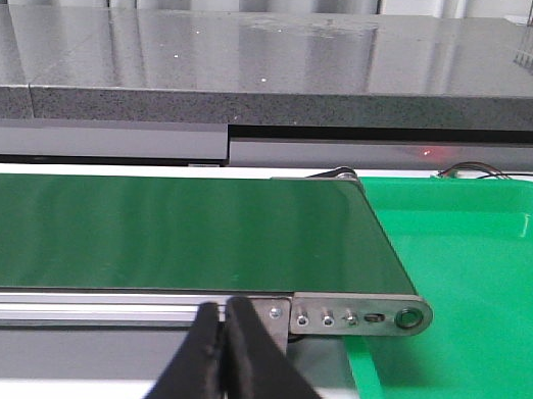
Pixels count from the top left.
Q1. What's the remaining forward stroke to the green tray at pixel (x=459, y=389)?
A1. 6 inches

Q2. What two moves in the plane perpendicular to the gripper's axis would put the TCP in line with the green tray at pixel (x=459, y=389)?
A2. 6 inches to the right, 6 inches down

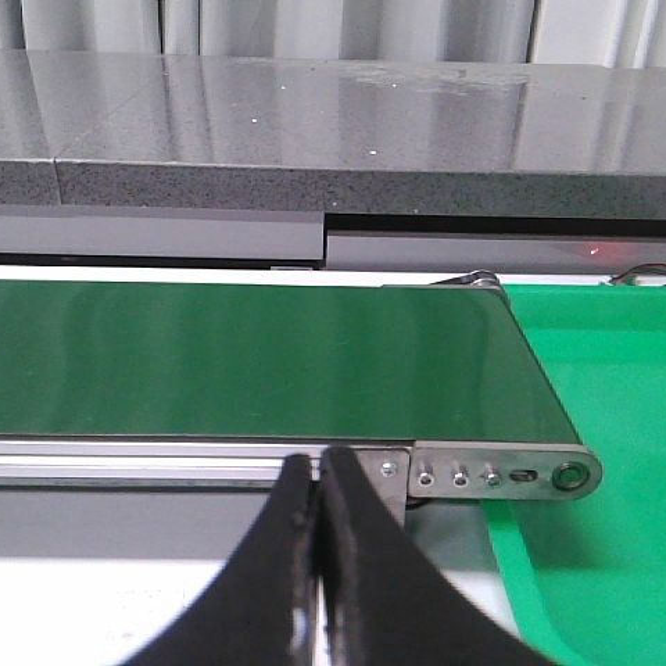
Q3. What's the remaining forward stroke to the green tray at pixel (x=638, y=572)?
A3. 6 inches

Q4. What two moves in the plane perpendicular to the gripper's axis would put the TCP in line with the green tray at pixel (x=638, y=572)?
A4. 6 inches to the right, 6 inches down

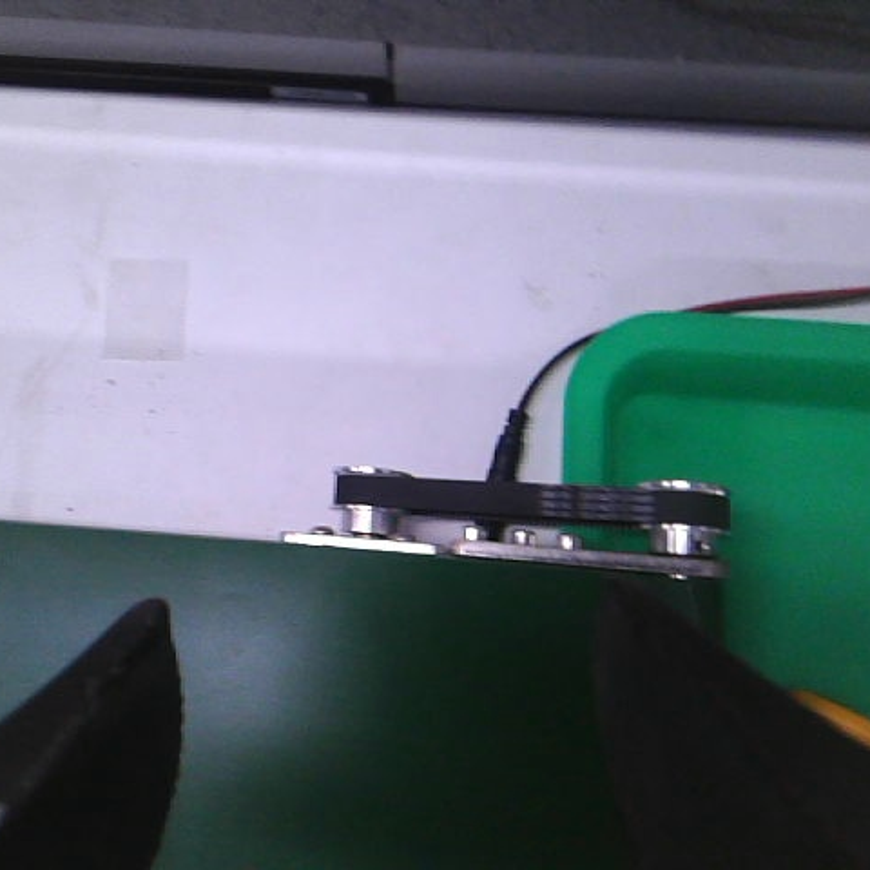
Q5. What's the remaining forward stroke to the green tray at pixel (x=827, y=425)?
A5. 8 inches

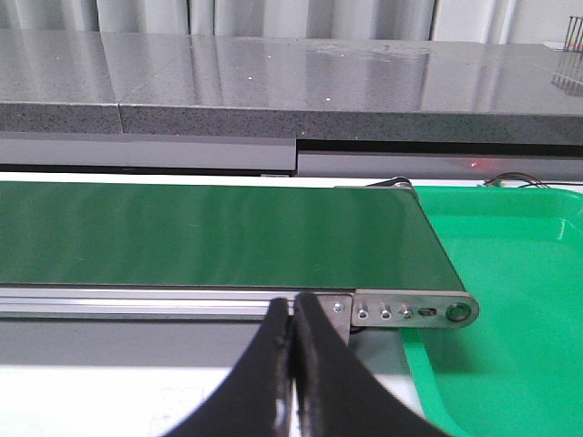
Q6. What's the remaining forward stroke to the green tray at pixel (x=503, y=375)?
A6. 6 inches

